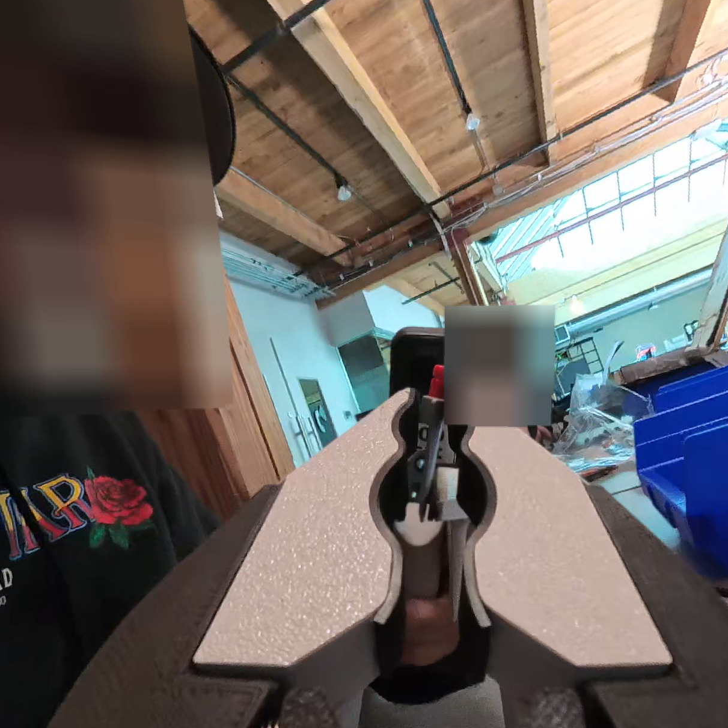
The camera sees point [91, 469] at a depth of 334 millimetres.
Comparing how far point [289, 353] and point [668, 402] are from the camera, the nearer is point [668, 402].
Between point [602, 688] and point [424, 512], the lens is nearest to point [602, 688].
